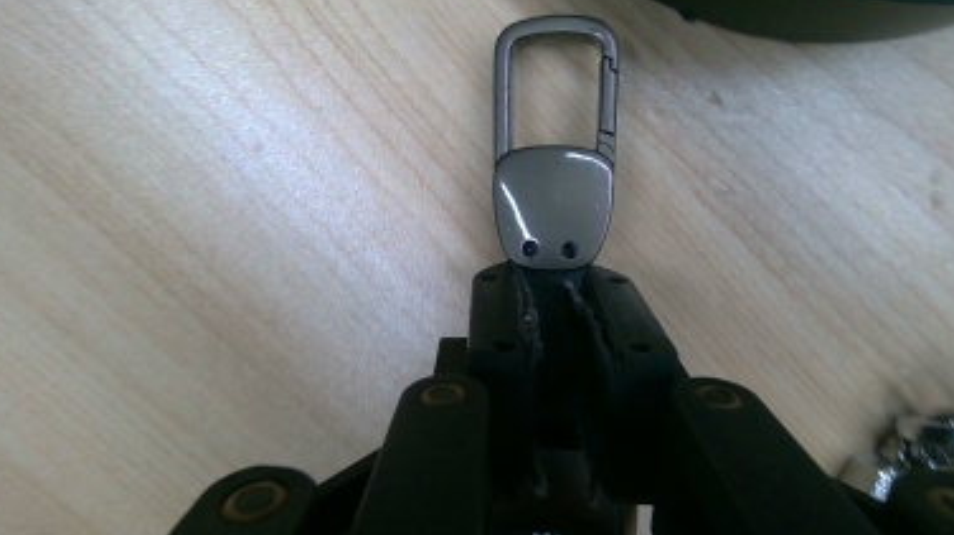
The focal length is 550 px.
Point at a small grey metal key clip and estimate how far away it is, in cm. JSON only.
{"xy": [551, 178], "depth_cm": 7.8}
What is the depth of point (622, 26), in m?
0.099
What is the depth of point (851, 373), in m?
0.114
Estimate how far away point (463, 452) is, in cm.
6.2
